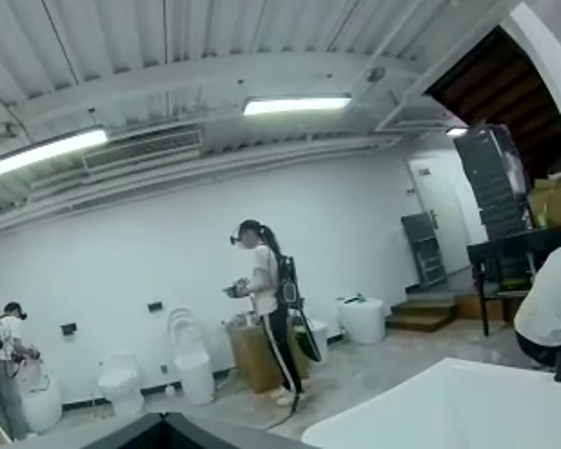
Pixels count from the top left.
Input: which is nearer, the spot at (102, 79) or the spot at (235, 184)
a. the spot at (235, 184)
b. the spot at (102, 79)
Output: b
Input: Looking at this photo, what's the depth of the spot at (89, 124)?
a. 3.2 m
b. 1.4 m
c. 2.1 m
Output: c
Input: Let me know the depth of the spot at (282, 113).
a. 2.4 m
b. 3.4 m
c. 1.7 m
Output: b
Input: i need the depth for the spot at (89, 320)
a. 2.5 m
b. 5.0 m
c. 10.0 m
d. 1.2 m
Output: a
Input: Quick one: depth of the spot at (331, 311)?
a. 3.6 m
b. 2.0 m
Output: a
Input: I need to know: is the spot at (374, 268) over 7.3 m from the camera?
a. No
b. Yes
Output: a
